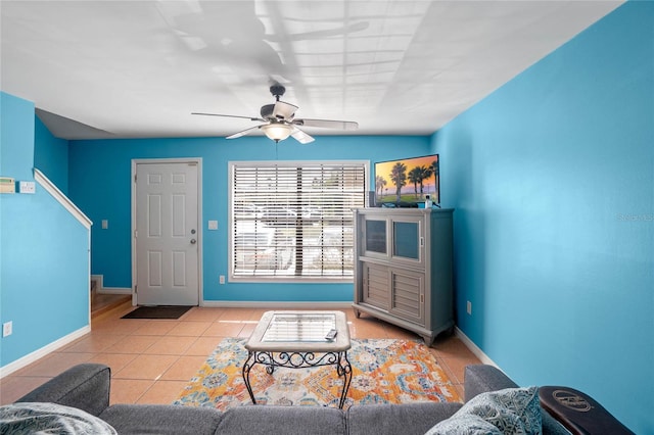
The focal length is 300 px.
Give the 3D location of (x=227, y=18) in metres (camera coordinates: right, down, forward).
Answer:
(-0.53, -1.05, 1.58)

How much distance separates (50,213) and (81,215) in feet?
1.02

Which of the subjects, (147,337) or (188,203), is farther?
(188,203)

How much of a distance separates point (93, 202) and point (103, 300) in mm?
1439

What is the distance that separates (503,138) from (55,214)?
428 cm

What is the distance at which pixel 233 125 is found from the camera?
11.7ft

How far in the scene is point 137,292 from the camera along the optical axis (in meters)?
4.24

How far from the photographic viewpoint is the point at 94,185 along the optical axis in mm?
4355

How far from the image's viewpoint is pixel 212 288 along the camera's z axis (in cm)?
420

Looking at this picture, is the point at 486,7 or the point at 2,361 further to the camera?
the point at 2,361

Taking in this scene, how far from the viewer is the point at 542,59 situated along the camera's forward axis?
1.98 meters

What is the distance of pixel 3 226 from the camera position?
2.53 m

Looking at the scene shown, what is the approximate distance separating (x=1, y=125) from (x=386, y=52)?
3247 millimetres

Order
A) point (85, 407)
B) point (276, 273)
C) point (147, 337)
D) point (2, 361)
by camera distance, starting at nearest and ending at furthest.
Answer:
1. point (85, 407)
2. point (2, 361)
3. point (147, 337)
4. point (276, 273)

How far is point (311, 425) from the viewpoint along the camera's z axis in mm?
1169

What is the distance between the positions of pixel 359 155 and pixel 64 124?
3.86 metres

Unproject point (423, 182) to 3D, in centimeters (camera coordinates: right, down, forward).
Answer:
(102, -37, 315)

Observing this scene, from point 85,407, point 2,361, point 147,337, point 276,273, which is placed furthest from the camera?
point 276,273

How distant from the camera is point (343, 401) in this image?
6.68ft

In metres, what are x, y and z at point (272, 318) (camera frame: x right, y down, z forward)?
(-0.46, 0.84, 2.49)

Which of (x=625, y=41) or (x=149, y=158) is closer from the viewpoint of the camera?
(x=625, y=41)

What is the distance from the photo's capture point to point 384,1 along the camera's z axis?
4.71 feet

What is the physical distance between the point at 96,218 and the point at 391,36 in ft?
15.5
